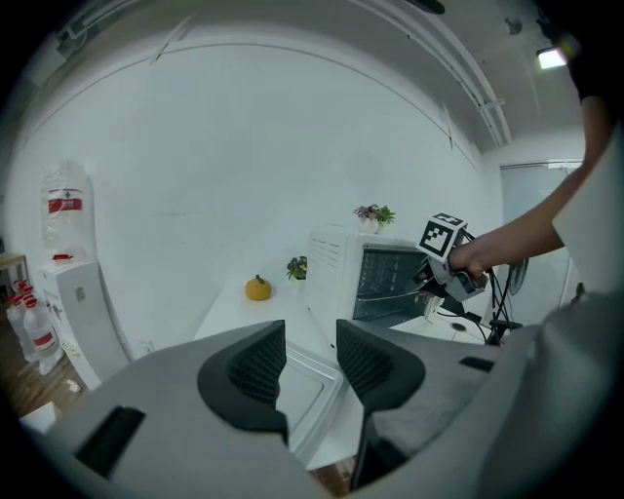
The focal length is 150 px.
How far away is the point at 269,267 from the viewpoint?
0.620 m

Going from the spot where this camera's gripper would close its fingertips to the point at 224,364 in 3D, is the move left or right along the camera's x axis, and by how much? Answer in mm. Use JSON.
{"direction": "left", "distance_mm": 41}

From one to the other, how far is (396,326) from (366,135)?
36.77 inches

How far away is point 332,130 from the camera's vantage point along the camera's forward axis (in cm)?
62.6

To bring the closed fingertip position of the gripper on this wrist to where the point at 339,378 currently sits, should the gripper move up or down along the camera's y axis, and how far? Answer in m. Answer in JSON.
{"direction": "down", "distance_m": 0.190}

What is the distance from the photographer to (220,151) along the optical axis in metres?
0.493

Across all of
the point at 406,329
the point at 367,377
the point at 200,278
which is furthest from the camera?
the point at 200,278

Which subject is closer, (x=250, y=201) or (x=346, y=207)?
(x=250, y=201)

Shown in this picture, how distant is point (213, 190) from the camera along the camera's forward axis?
20.09 inches

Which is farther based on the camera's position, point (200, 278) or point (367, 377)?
point (200, 278)

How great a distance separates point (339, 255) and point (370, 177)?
647 mm

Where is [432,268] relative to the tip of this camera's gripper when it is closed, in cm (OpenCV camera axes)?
(21.8, -1.8, 11.7)

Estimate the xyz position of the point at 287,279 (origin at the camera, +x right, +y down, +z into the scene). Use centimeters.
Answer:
(-10.6, 13.4, 64.6)

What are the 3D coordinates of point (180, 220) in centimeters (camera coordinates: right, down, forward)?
(-53.5, -11.8, 48.4)

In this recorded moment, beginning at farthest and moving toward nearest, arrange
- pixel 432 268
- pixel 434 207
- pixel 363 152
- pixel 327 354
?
pixel 434 207 → pixel 363 152 → pixel 327 354 → pixel 432 268

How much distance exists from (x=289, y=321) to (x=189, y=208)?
0.582 m

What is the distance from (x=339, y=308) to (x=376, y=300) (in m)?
0.322

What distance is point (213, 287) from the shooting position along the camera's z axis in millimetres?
557

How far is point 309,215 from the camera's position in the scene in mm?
646

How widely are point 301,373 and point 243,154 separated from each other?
2.471 ft

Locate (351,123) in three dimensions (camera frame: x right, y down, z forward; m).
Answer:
(0.225, -0.701, 0.652)

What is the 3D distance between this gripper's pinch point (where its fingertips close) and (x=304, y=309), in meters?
0.408

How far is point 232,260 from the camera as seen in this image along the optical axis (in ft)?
1.872

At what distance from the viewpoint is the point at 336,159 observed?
65.3 cm

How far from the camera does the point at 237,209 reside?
55.1 cm

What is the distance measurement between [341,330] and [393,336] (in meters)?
0.035

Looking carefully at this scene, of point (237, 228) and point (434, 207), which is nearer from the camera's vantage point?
point (237, 228)
